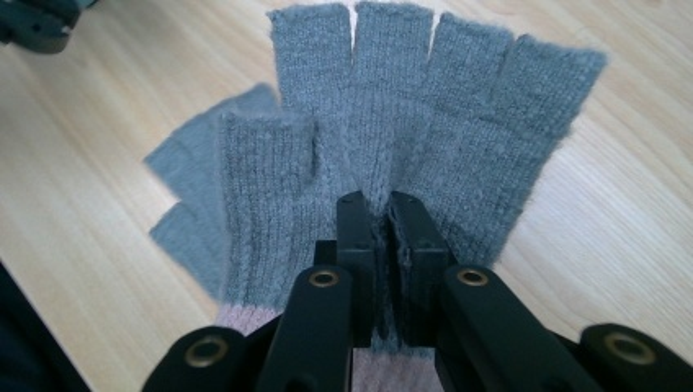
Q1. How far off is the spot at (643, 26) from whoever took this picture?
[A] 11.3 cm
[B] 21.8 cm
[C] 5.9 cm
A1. [B]

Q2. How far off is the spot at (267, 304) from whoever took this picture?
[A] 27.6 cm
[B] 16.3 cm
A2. [B]

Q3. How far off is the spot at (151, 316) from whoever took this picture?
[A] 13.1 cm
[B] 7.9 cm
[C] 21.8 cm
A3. [C]

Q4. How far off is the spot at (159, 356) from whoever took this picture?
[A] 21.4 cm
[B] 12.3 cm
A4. [A]

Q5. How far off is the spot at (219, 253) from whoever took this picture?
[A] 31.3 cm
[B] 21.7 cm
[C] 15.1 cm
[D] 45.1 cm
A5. [B]

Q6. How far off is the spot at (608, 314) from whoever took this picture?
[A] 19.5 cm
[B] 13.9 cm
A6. [A]

